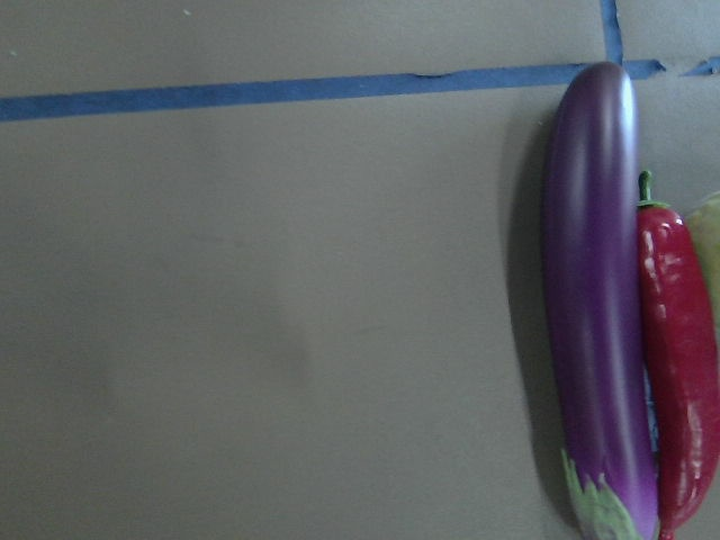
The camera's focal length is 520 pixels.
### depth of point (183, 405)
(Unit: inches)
9.1

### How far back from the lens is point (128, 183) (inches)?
8.9

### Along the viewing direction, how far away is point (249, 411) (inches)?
9.3

